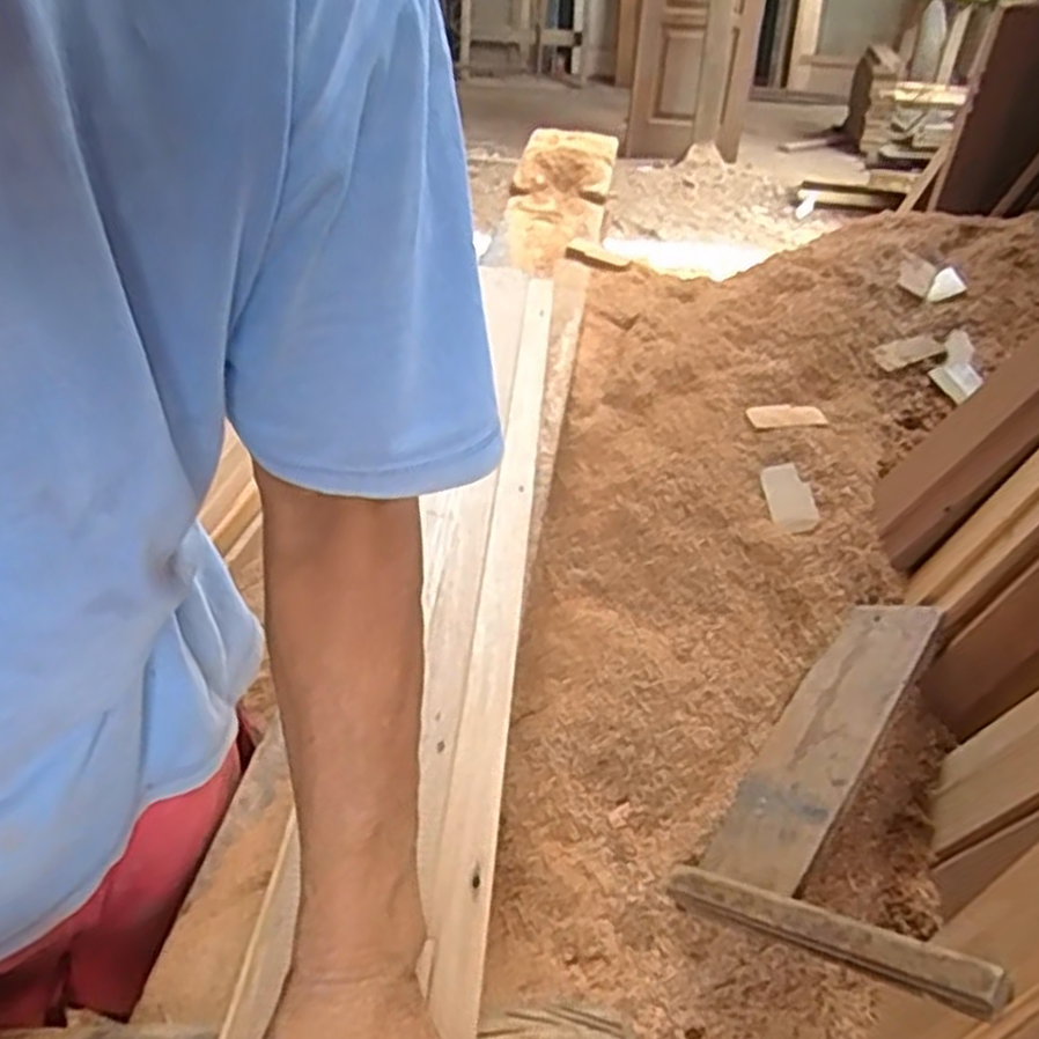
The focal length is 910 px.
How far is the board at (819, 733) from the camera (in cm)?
91.4
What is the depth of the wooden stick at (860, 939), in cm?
72.9
